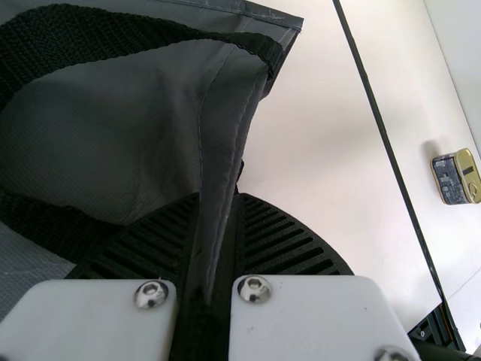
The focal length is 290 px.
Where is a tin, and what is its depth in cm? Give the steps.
Pixel: (455, 171)
Endpoints: (449, 154), (466, 203)
Size in the image = √((466 − 449)² + (203 − 154)²) = 52 px
Physical size ≈ 9.2 cm
Distance from the camera = focal length × physical size ÷ size in the image = 290 × 9.2 ÷ 52 = 51.3 cm
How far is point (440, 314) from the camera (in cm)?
49.2
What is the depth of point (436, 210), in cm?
53.7
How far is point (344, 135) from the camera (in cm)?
45.1
